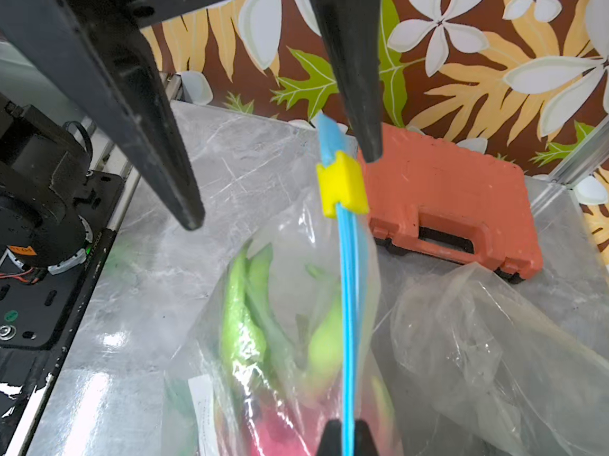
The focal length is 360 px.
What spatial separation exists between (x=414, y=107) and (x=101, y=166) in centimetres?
47.3

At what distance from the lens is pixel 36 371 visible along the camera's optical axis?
0.349 meters

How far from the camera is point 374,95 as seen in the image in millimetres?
114

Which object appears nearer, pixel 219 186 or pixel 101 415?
pixel 101 415

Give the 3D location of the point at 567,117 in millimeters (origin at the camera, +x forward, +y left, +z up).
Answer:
(579, -461, 181)

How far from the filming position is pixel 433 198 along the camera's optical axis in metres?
0.470

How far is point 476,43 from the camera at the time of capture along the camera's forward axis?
0.498m

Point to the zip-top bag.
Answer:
[216, 338]

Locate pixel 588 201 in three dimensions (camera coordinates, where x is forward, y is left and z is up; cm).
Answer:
(62.2, -54.2, 4.7)

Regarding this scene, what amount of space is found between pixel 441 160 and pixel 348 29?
454mm

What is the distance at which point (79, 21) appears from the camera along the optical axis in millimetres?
96

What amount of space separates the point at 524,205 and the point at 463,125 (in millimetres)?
189

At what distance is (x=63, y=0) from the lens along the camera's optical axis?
0.304 feet

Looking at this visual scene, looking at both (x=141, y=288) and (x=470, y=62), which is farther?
(x=470, y=62)

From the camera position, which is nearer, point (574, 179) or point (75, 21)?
point (75, 21)

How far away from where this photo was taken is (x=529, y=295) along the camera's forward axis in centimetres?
47.9

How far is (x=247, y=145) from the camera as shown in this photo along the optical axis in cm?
54.4

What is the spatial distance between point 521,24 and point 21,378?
0.689m
